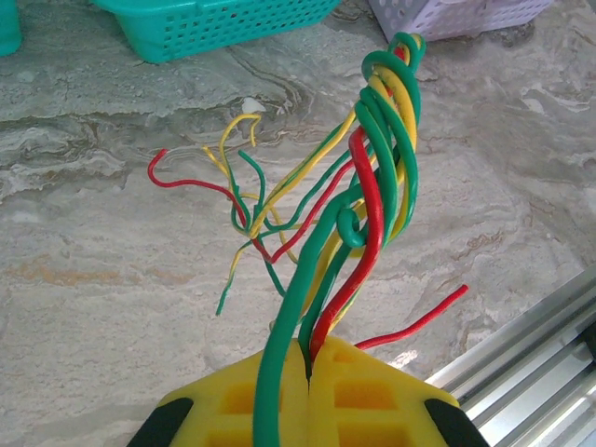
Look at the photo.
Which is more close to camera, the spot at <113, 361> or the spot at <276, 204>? the spot at <113, 361>
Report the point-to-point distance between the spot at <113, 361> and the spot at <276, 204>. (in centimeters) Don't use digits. seventeen centimetres
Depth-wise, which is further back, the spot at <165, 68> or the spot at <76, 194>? the spot at <165, 68>
